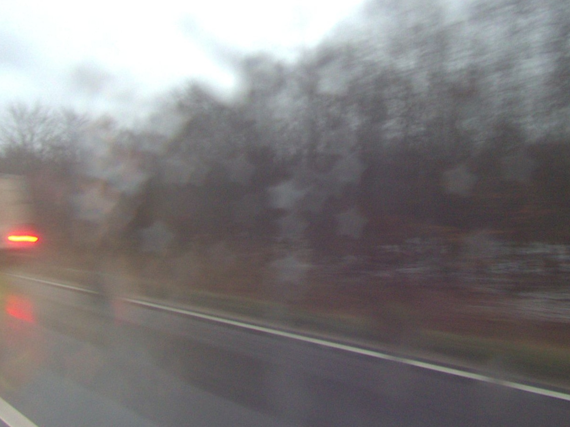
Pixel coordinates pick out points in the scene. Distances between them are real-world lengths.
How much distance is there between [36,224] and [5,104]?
35.1 m

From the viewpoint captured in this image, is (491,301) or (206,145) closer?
(491,301)

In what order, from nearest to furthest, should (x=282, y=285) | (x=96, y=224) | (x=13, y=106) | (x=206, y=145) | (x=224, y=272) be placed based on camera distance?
(x=282, y=285) → (x=224, y=272) → (x=206, y=145) → (x=96, y=224) → (x=13, y=106)

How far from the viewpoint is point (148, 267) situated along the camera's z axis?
20.6 m

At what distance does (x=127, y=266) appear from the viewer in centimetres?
2310

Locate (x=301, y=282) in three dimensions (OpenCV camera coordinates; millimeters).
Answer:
(502, 1930, 13580)

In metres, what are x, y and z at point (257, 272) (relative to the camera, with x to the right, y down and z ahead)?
(-0.89, 1.93, 15.98)

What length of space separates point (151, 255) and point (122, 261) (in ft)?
4.73

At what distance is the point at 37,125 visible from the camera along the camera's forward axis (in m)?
41.8

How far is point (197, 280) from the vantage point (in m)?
17.9

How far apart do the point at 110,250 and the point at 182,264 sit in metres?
10.4

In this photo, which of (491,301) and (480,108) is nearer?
(480,108)

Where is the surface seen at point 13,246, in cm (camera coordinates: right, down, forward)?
(-580, 69, 1061)

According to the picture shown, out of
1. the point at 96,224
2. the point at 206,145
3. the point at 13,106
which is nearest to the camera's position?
the point at 206,145

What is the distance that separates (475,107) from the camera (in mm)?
11065

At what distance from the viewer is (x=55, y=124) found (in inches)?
1670

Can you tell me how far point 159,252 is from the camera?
2367 centimetres

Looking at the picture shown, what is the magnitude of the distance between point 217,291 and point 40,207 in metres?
7.33

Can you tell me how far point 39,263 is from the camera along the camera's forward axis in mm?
10911

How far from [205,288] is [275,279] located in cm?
281

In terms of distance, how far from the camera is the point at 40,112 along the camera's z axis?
1641 inches

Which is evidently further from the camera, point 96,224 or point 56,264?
point 96,224

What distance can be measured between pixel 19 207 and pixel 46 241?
0.91m
